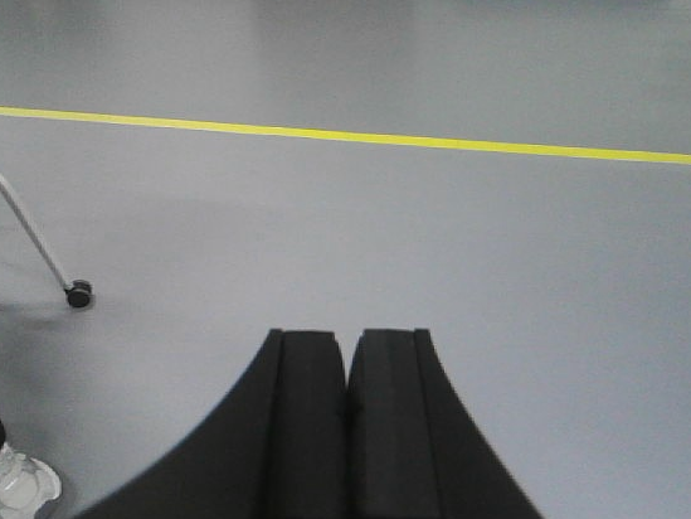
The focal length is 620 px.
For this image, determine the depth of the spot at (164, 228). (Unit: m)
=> 1.611 m.
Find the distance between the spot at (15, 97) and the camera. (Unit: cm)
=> 230.3 cm.
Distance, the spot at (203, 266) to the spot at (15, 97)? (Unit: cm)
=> 135.2 cm.
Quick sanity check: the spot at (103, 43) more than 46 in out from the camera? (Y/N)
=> Y.
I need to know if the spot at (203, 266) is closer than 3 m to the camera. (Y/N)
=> Y.
